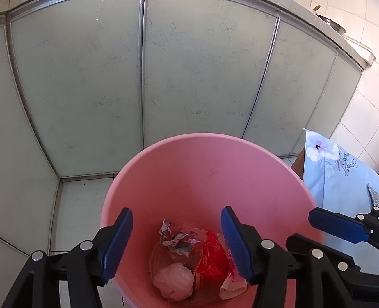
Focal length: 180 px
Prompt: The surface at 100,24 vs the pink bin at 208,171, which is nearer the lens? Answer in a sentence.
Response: In the comparison between the surface at 100,24 and the pink bin at 208,171, the closer to the camera is the pink bin at 208,171.

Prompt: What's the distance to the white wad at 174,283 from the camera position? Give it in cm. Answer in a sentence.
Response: The white wad at 174,283 appears at a camera distance of 21.2 cm.

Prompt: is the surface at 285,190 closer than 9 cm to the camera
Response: no

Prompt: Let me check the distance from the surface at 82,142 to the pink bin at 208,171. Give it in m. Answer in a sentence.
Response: The Euclidean distance from the surface at 82,142 to the pink bin at 208,171 measures 0.482 m.

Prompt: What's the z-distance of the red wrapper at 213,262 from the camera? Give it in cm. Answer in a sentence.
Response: Measured from the camera, the red wrapper at 213,262 is 22.9 cm away.

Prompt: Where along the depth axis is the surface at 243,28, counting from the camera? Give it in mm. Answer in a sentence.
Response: In this image, the depth of the surface at 243,28 is roughly 408 mm.

